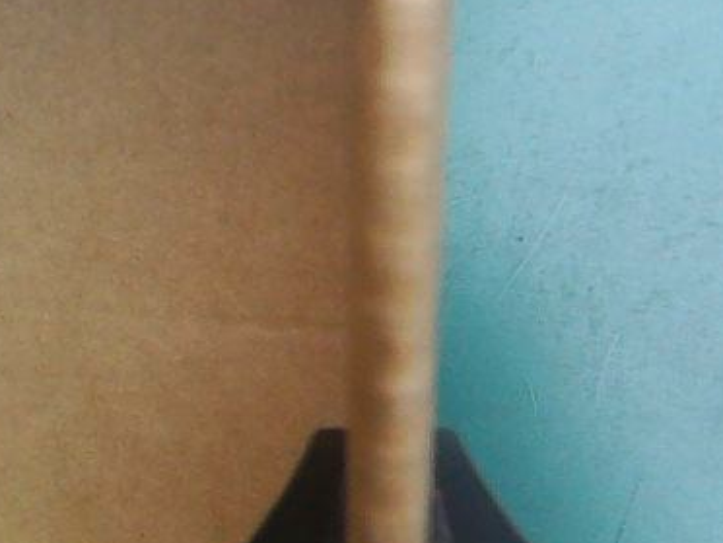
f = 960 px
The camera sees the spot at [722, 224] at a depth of 34.2 cm.
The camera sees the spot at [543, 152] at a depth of 35.8 cm.
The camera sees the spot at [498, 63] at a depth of 36.8 cm.
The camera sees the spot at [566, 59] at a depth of 36.3 cm.
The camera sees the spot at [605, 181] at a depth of 35.2 cm.
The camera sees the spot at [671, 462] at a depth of 33.0 cm.
